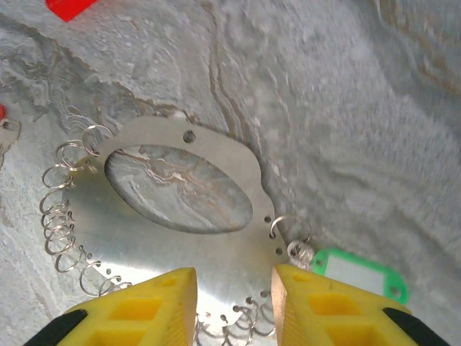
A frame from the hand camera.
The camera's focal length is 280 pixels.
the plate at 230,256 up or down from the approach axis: Down.
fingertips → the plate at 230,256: 0.084 metres.
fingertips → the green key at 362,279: 0.096 metres.
